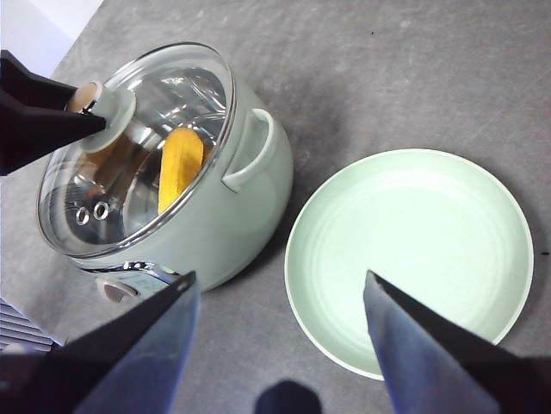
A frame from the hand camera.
The yellow corn is how far from the camera in cm? A rough figure will do. Answer: 40
What is the depth value of the steamer seen at x=240, y=216 in cm? A rough figure will do. Answer: 35
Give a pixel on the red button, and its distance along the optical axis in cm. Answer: red button not found
At which pixel can you see a plate, and how far away, in cm? Answer: x=414, y=259, 34 cm
